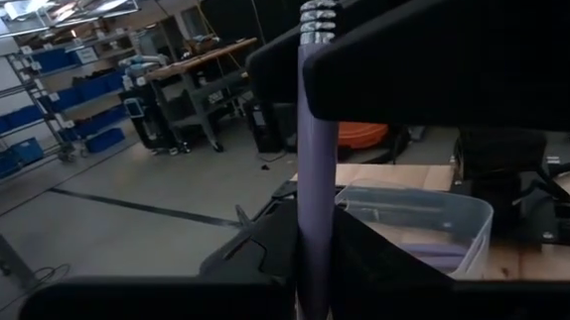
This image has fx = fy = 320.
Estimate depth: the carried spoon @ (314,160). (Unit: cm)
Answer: 7.9
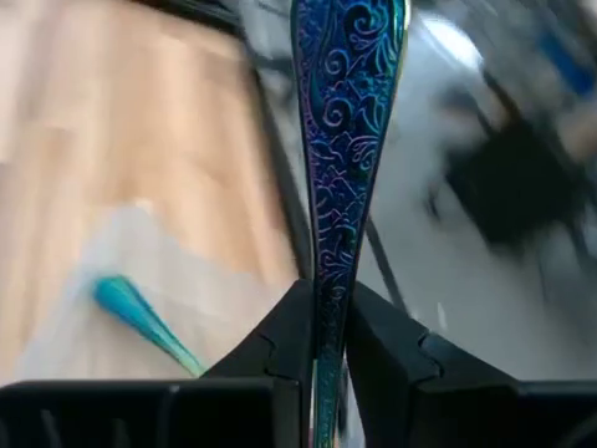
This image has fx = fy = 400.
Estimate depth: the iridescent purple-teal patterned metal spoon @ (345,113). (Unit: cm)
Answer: 8.3
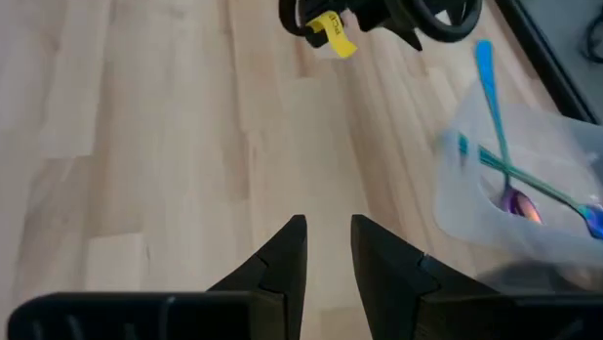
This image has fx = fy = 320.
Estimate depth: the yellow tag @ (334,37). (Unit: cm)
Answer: 25.2
